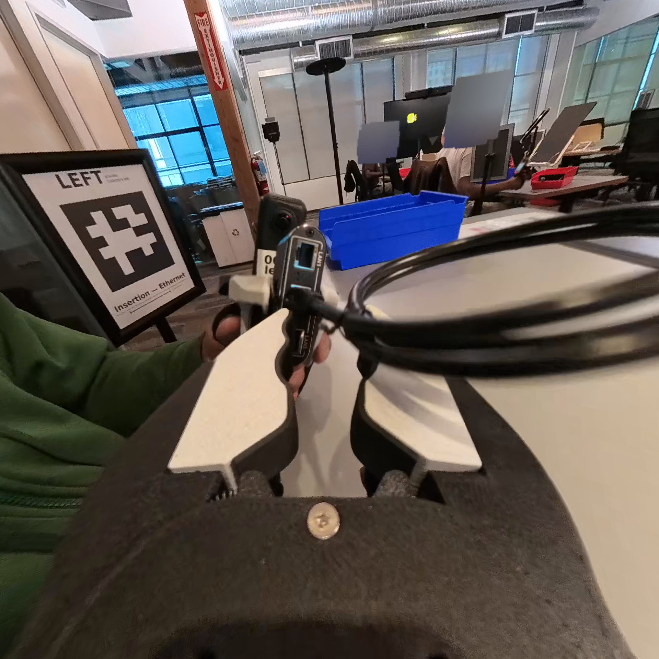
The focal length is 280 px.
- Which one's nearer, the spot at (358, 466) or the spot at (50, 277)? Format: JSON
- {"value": "spot at (358, 466)"}
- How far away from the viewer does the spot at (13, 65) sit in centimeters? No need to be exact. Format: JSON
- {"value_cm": 194}
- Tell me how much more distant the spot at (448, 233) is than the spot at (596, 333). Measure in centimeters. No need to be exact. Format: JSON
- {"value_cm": 54}
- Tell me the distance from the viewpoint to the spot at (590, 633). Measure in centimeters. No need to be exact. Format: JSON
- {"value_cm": 4}
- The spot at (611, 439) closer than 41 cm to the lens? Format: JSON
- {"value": true}
